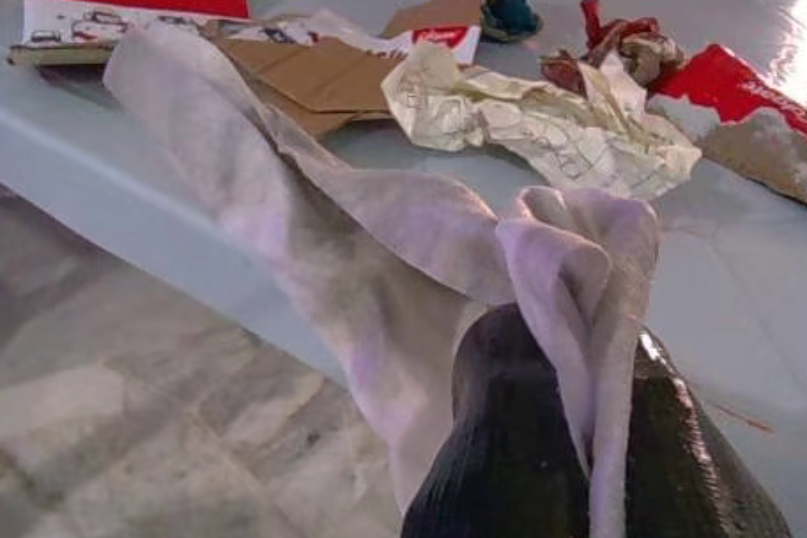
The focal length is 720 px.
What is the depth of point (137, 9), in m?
0.390
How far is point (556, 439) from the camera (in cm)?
6.3
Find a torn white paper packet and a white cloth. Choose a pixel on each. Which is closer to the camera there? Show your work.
Torn white paper packet: pixel (597, 142), depth ≈ 27.2 cm
White cloth: pixel (388, 280), depth ≈ 13.2 cm
Compare the depths: 13.2 < 27.2
Closer to the camera: white cloth
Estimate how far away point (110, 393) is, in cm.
108.3
